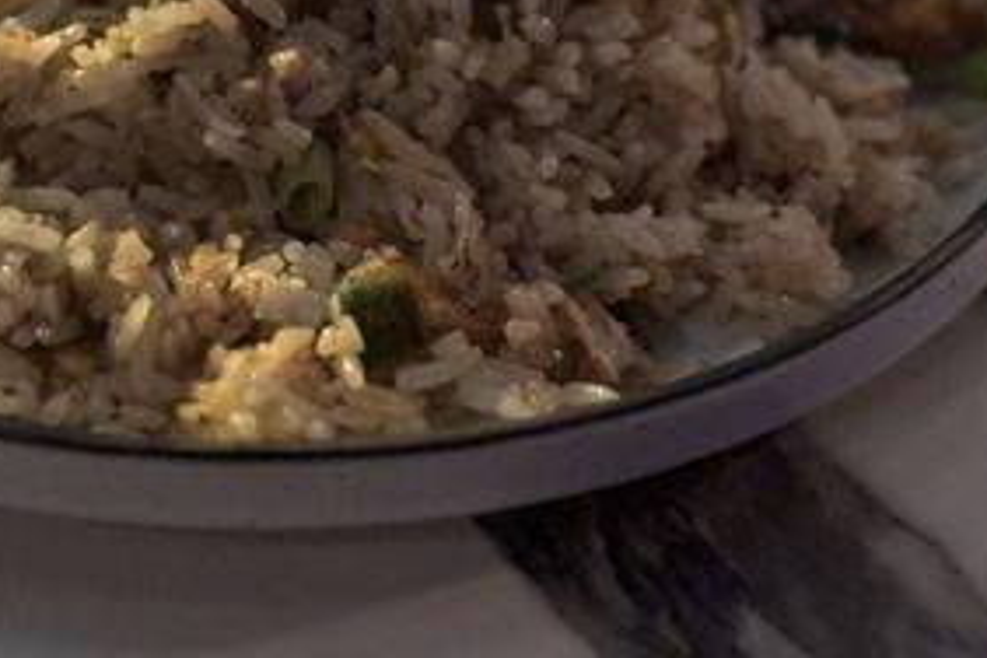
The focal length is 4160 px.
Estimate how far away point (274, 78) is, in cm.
61.8
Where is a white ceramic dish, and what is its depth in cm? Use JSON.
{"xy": [411, 463], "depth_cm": 57.1}
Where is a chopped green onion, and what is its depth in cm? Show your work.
Location: (383, 309)
Edge pixels: (365, 264), (397, 358)
Size in the image = √((397 − 365)² + (358 − 264)²) = 99 px
True size ≈ 1.4 cm
Distance = focal length × true size / size in the image = 4160 × 1.4 / 99 = 58.8 cm
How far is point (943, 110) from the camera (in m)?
0.663
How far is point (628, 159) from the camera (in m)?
0.629
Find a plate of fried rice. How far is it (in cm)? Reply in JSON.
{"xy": [285, 43], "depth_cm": 62.6}
